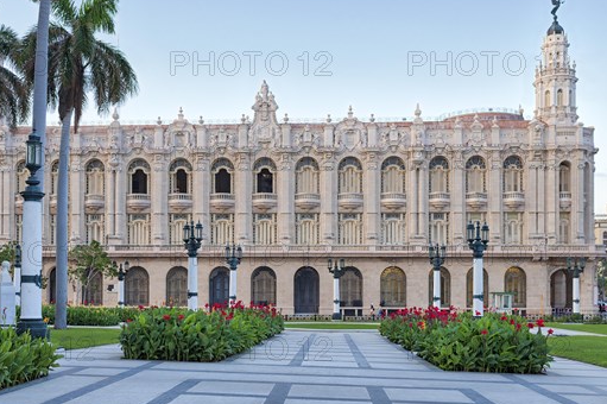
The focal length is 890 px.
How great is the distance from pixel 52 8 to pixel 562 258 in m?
47.6

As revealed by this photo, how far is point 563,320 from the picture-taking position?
64551 millimetres

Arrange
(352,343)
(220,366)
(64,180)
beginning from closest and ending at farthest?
1. (220,366)
2. (352,343)
3. (64,180)

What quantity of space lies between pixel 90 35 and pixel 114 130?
118 feet

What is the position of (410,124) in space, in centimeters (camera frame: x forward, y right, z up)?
(7424, 891, 649)

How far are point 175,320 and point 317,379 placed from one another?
5.92 m

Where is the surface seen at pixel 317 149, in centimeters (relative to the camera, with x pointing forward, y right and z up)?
(7342, 118, 437)

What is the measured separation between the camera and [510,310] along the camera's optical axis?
52140 millimetres

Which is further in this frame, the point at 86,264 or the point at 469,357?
the point at 86,264

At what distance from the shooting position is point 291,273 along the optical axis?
240 ft

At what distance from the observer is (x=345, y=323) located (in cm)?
5732

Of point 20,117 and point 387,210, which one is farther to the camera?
point 387,210

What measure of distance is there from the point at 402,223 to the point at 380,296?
245 inches

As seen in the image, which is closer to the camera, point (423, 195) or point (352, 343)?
point (352, 343)

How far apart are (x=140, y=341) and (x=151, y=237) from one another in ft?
171

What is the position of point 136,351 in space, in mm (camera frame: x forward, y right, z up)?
(22565, -4256, -3788)

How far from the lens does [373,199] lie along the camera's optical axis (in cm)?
7332

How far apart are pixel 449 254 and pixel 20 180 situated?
3648cm

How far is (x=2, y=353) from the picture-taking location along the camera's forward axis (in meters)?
15.7

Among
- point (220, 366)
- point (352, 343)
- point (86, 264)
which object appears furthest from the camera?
point (86, 264)

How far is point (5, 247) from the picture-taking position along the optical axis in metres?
68.9

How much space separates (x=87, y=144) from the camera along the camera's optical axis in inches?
2940

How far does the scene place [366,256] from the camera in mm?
72362
